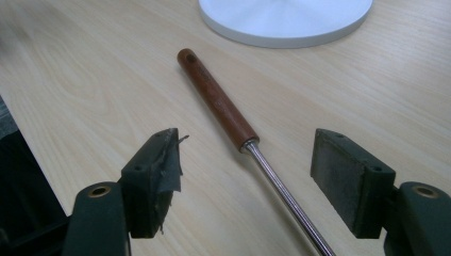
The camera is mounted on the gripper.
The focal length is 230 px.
the brown wooden handle camera range:
7 inches.
